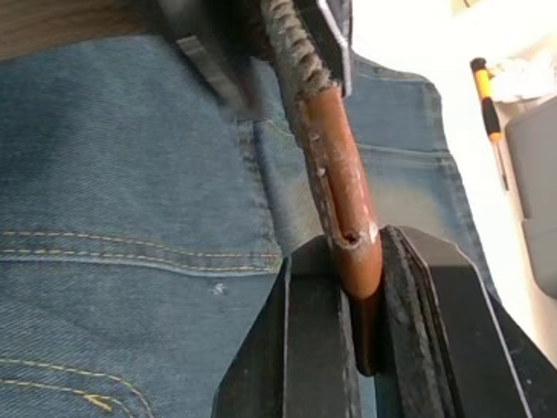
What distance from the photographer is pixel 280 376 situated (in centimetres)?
6.5

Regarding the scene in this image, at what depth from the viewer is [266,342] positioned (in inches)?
2.72

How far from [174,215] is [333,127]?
18.6cm

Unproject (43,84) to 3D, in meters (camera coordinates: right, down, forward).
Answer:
(-0.088, -0.047, 0.235)

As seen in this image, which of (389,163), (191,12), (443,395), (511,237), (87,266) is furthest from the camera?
(511,237)

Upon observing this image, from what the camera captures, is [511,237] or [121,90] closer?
[121,90]

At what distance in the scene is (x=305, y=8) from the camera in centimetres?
11.7

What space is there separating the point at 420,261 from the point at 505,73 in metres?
0.587

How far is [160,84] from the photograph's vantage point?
28.1 centimetres

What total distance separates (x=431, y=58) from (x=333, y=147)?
0.498 m

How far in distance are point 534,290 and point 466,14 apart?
0.953ft

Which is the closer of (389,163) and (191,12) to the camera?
(191,12)

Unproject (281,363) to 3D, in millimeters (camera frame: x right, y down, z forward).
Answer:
(0, 17, 66)

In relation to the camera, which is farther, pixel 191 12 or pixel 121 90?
pixel 121 90

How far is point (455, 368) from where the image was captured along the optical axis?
0.202 feet

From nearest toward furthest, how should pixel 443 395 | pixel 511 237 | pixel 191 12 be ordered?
pixel 443 395, pixel 191 12, pixel 511 237

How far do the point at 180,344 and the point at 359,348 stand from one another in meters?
0.165

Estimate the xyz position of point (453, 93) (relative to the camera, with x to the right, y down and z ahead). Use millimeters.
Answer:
(161, -106, 542)

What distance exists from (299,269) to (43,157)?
0.170m

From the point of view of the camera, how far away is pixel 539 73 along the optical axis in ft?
1.994

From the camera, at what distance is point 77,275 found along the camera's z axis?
214mm

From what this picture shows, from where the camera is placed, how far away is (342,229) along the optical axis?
0.075 meters

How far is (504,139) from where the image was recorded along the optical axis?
1.912 feet
